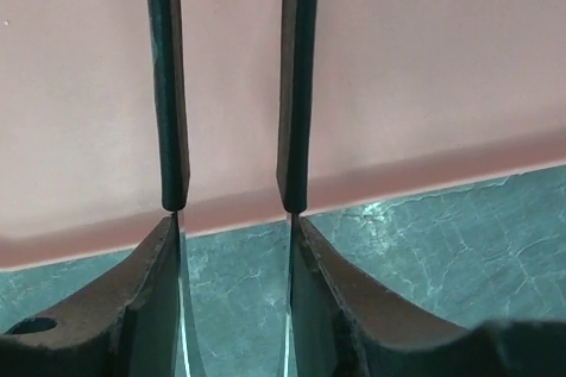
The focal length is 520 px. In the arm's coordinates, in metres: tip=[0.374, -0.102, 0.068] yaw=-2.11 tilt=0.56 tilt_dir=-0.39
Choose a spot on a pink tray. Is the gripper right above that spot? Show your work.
Pink tray: pixel (529, 0)
Spot straight below the gripper: (252, 164)
Error right in the image ≈ 0.095 m
Error up in the image ≈ 0.061 m
Image right, in the arm's axes = (cos(yaw), sin(yaw)) = (cos(-2.11), sin(-2.11)) = (-0.513, -0.858)
Image up, in the arm's axes = (-sin(yaw), cos(yaw)) = (0.858, -0.513)
Move = error right × image right + error up × image up = 0.095 × (-0.513, -0.858) + 0.061 × (0.858, -0.513) = (0.004, -0.113) m
Goal = tip + move = (0.374, -0.102) + (0.004, -0.113) = (0.378, -0.215) m
Distance to move = √(0.004² + (-0.113)²) = 0.113 m
Lined up (within 0.02 m)? 0.113 ≥ 0.02, so no
